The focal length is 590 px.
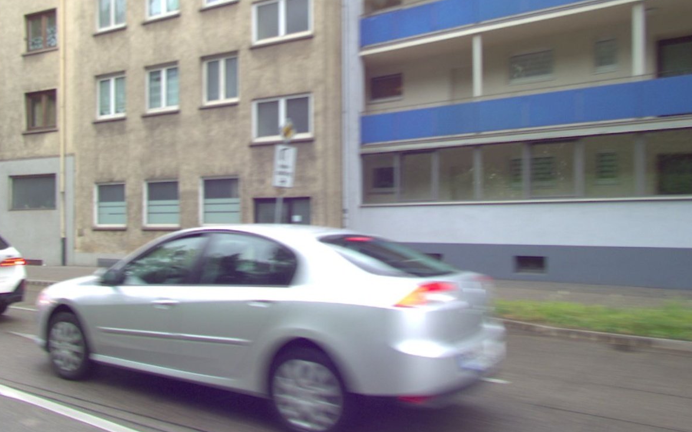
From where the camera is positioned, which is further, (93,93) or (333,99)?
(93,93)

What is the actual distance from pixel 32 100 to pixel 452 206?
16.5 m

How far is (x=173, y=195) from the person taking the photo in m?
17.4

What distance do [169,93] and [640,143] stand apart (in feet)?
41.9

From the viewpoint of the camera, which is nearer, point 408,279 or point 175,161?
point 408,279

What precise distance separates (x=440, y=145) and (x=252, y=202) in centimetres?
525

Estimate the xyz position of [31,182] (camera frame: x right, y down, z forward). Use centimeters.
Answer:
(-1122, -116, 1996)

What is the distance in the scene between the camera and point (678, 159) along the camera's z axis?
14.3 meters

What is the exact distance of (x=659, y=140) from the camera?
1393 centimetres

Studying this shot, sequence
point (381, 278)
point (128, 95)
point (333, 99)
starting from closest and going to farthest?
point (381, 278)
point (333, 99)
point (128, 95)

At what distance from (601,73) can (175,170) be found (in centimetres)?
1157

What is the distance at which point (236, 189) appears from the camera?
16.5m

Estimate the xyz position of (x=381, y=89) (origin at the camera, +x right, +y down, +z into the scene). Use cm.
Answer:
(103, -366, 1768)

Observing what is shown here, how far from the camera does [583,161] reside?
578 inches

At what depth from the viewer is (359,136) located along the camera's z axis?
1632 centimetres

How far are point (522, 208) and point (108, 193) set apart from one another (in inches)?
498

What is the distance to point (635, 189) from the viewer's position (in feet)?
46.4

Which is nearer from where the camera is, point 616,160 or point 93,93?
point 616,160

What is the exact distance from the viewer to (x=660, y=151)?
1393 cm

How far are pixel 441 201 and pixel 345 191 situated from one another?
2.65 meters

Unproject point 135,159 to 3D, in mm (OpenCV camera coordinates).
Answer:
(-6608, -1726, 17873)

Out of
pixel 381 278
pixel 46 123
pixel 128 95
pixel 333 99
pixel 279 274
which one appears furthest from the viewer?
pixel 46 123

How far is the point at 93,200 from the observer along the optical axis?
1869 centimetres
